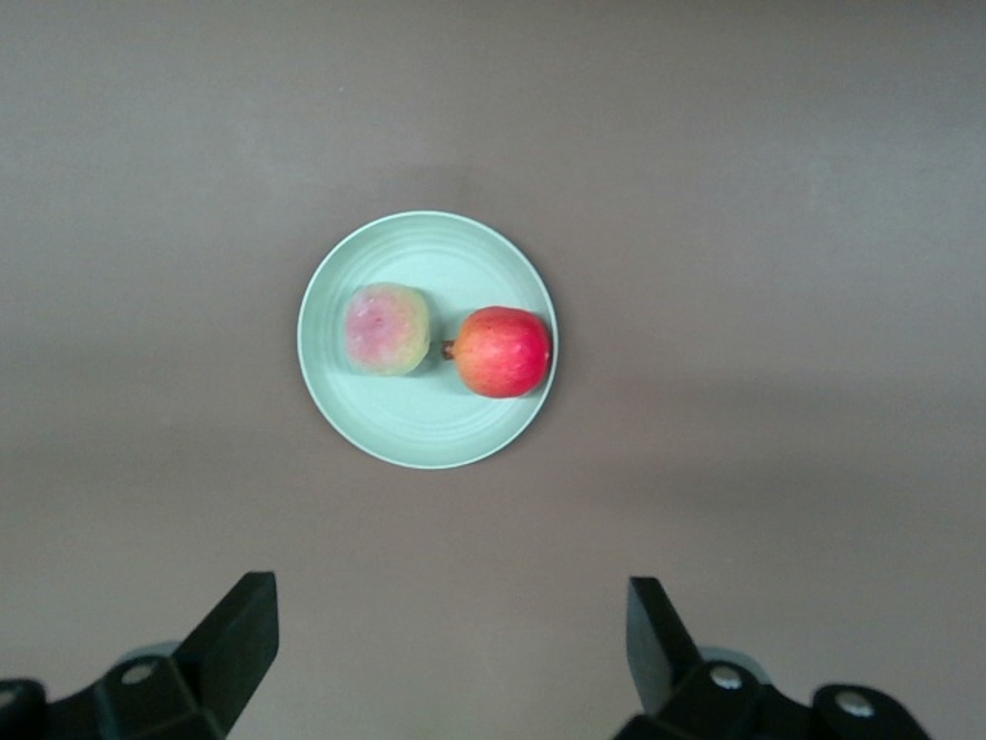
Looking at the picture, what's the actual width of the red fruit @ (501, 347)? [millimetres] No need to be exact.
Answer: Approximately 88 mm.
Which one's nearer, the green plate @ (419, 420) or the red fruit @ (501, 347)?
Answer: The red fruit.
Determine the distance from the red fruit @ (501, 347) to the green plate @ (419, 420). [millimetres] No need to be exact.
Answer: Approximately 130 mm.
